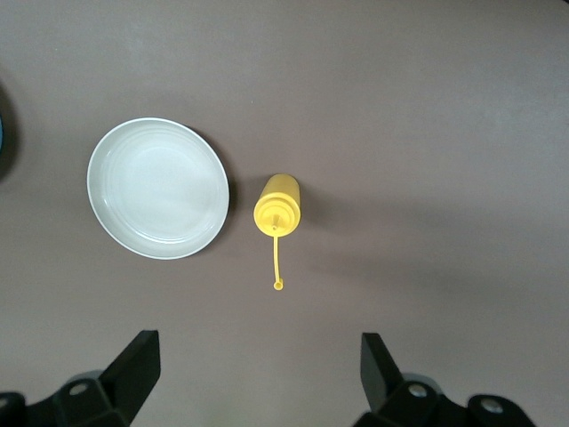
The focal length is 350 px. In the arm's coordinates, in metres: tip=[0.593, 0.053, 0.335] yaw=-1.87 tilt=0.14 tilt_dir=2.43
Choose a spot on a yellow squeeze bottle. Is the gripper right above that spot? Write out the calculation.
Yellow squeeze bottle: at (277, 208)
Going straight down, the gripper lands at: (284, 230)
Gap right in the picture ≈ -0.006 m
Gap up in the picture ≈ 0.022 m
Picture right, in the arm's axes = (cos(yaw), sin(yaw)) = (cos(-1.87), sin(-1.87)) = (-0.295, -0.956)
Picture up, in the arm's axes = (-sin(yaw), cos(yaw)) = (0.956, -0.295)
Move = gap right × picture right + gap up × picture up = -0.006 × (-0.295, -0.956) + 0.022 × (0.956, -0.295) = (0.023, -0.001) m
New position = tip + move = (0.593, 0.053) + (0.023, -0.001) = (0.616, 0.052) m
Length of the move = √(0.023² + (-0.001)²) = 0.023 m
Lined up (within 0.02 m)? 0.023 ≥ 0.02, so no
